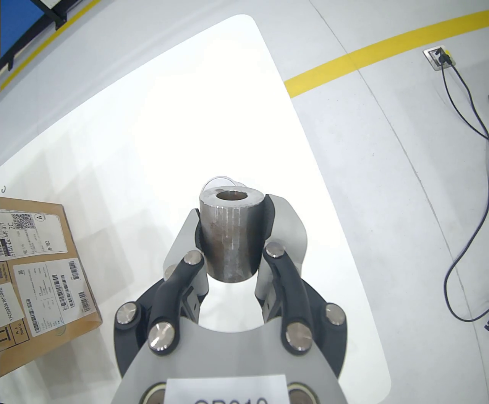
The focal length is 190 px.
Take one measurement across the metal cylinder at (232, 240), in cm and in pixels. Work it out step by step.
Actual size ≈ 5.6 cm
Edge pixels: (232, 186), (232, 282)
Apparent size = 282 - 186 = 96 px
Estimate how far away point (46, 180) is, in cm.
35.7
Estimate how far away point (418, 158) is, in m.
0.640
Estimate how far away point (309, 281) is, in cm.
22.3
